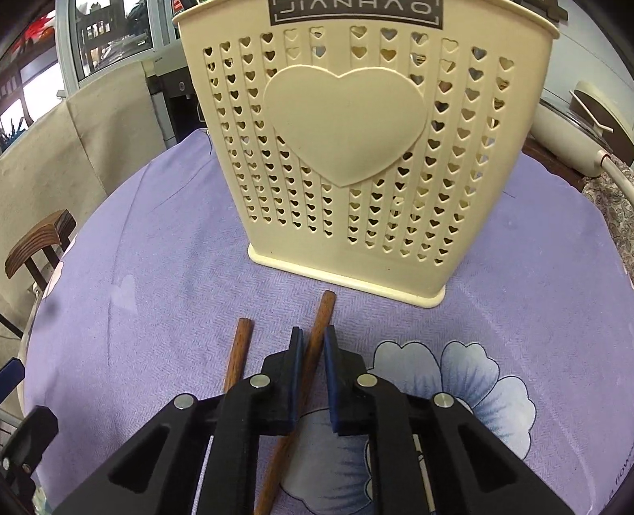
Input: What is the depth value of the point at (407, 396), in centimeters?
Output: About 7.3 centimeters
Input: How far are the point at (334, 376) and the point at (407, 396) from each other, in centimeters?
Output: About 2.8 centimeters
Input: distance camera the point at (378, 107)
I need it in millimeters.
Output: About 68 millimeters
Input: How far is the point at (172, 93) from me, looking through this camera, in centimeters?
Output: About 60.2 centimeters
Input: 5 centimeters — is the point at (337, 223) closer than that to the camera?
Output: No
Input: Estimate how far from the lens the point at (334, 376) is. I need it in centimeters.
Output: About 8.4 centimeters
